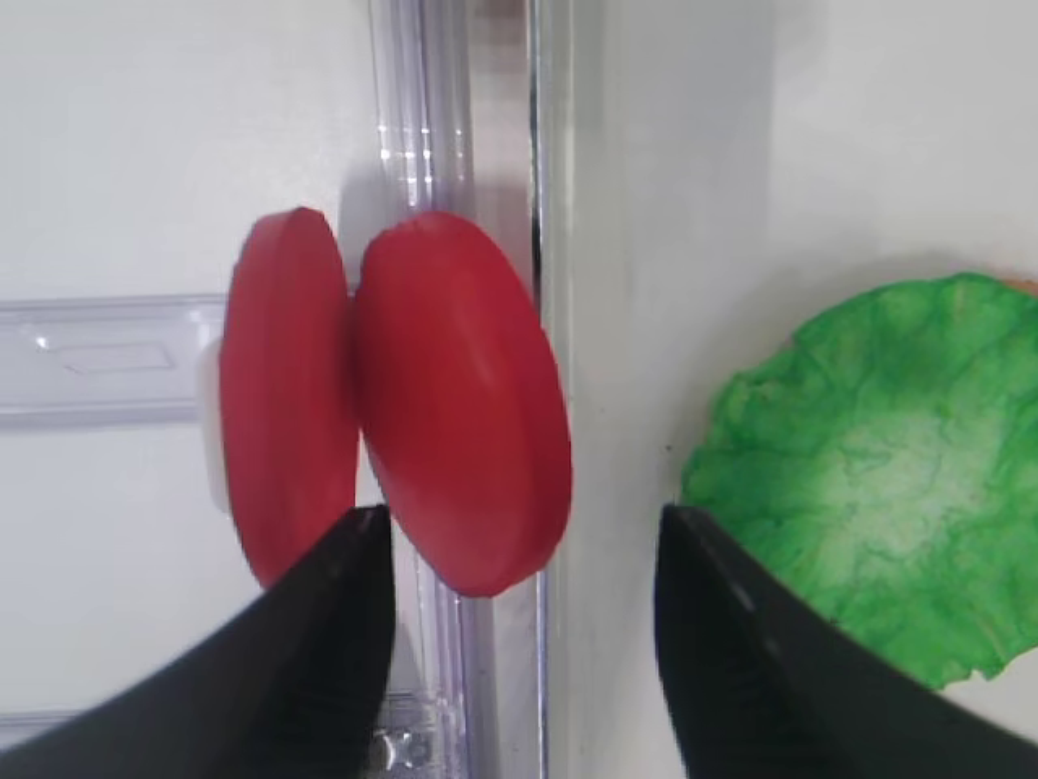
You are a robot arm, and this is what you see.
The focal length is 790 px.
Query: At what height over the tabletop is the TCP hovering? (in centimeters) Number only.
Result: 9.4
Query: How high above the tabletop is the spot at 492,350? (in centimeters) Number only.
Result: 7.0
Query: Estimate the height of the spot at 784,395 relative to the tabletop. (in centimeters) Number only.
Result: 1.9
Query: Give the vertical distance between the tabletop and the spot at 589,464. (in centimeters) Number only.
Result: 0.0
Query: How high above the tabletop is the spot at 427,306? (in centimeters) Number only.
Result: 6.2
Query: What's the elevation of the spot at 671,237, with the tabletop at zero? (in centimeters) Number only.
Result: 0.0
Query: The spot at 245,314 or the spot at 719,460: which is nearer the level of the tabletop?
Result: spot at 719,460
